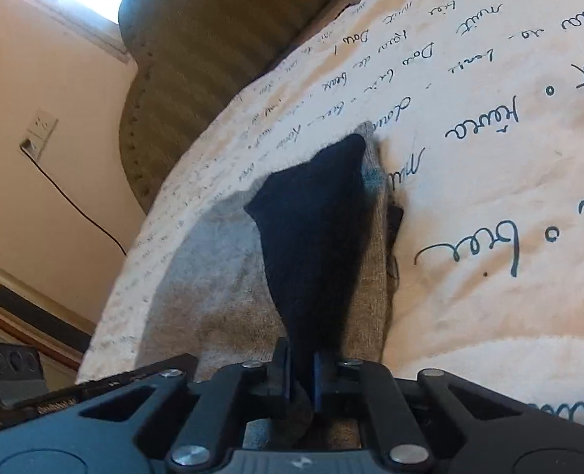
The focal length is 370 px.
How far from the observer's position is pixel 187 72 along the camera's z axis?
1.04 metres

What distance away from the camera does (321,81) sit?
15.99 inches

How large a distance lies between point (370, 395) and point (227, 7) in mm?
1220

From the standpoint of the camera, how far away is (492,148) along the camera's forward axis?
0.14 meters

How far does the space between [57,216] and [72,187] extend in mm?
109

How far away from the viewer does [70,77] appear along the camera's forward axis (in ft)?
3.25

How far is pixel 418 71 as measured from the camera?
0.24 meters

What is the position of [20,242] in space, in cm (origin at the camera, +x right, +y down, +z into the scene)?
(-91.4, 0.3, 100.5)

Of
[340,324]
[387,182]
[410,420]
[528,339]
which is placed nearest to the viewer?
[410,420]

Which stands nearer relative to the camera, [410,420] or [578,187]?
[410,420]

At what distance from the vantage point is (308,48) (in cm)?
55.2

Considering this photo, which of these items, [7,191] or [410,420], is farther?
[7,191]

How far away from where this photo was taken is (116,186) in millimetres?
1125

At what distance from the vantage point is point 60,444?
4.7 cm

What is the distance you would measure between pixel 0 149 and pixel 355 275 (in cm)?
135.3

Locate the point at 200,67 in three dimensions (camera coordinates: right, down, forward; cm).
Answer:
(-28.7, -53.2, 105.0)

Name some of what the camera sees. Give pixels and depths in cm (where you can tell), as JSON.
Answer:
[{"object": "olive ribbed cushion", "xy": [216, 27], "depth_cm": 101.5}, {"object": "grey cloth", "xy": [216, 285]}, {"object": "cable", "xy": [74, 205]}]

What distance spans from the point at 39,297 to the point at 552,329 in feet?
4.33
